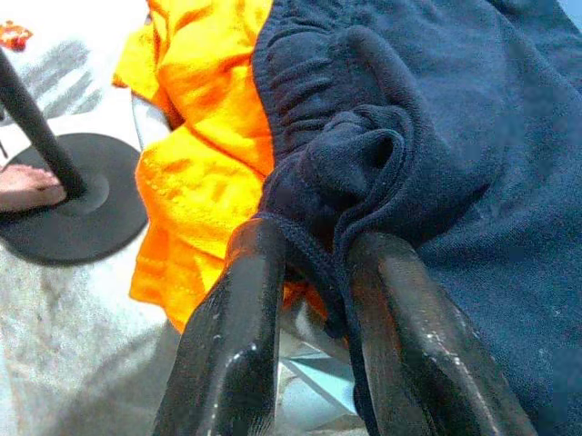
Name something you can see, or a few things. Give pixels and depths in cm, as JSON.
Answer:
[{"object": "orange garment", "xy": [199, 136], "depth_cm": 15.2}, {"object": "navy garment", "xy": [456, 155], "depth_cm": 9.7}]

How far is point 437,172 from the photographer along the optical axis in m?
0.092

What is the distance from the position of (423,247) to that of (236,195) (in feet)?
0.235

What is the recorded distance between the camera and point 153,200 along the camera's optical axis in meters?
0.139

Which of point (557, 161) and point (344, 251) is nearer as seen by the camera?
point (344, 251)

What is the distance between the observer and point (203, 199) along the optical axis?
137 mm

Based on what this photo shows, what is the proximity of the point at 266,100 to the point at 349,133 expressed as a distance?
2.16 inches

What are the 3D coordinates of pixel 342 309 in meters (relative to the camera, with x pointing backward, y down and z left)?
(-0.101, 0.026, -0.014)

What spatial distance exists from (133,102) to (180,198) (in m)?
0.058

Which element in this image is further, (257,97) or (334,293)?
(257,97)

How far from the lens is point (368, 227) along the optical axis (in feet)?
0.305

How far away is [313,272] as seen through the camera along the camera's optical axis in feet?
0.333

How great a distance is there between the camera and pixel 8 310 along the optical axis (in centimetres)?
62.8

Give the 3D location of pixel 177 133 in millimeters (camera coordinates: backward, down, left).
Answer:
(-151, -35, 48)

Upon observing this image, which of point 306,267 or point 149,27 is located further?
point 149,27

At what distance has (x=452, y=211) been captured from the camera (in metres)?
0.099

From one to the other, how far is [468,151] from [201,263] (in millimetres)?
95

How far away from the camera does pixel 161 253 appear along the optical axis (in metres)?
0.150
